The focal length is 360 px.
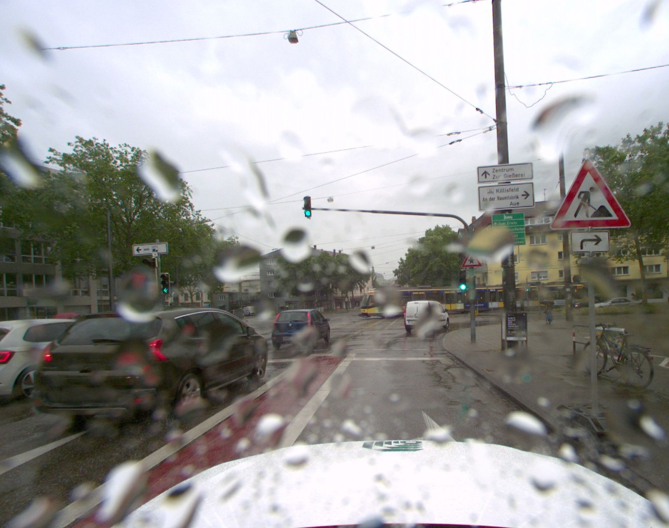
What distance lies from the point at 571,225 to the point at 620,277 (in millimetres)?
57793

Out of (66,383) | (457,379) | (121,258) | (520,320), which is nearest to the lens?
(66,383)

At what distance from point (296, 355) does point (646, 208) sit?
3116 cm

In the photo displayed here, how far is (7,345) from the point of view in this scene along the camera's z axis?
6.91 m

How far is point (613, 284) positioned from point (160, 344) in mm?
59659

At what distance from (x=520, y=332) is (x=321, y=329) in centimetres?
688

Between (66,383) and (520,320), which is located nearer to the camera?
(66,383)

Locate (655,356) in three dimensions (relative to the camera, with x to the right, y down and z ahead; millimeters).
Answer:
(5431, 1508, 5287)

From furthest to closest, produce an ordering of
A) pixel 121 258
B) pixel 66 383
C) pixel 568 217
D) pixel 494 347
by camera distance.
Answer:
pixel 121 258 → pixel 494 347 → pixel 66 383 → pixel 568 217

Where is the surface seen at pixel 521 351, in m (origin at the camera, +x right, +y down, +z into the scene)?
(5.92, 2.70, 10.51)

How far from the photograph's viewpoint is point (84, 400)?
4.61m

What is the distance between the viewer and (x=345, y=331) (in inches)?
828

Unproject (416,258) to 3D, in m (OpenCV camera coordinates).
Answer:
(17.24, -0.98, 73.28)

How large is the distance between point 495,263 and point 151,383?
9.94 m

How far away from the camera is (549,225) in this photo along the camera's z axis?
3593 millimetres

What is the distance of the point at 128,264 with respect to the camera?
44.8m

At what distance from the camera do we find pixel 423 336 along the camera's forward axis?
63.2ft

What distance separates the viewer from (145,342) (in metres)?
4.96

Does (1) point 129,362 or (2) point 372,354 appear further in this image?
(2) point 372,354

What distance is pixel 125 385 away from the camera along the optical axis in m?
4.71

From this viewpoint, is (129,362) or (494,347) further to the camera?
(494,347)

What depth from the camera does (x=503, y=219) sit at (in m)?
11.0

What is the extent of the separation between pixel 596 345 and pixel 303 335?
9154mm
